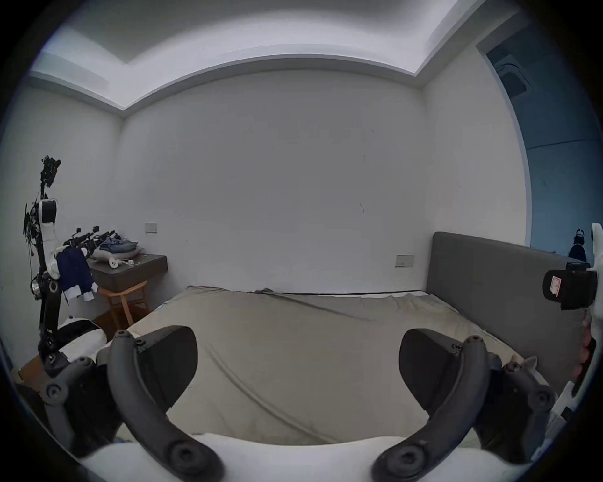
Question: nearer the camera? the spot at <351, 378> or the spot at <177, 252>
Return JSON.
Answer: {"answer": "spot at <351, 378>"}

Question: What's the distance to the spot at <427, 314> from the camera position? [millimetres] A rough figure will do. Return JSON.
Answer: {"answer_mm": 912}

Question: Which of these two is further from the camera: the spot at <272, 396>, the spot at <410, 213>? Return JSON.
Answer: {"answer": "spot at <410, 213>"}

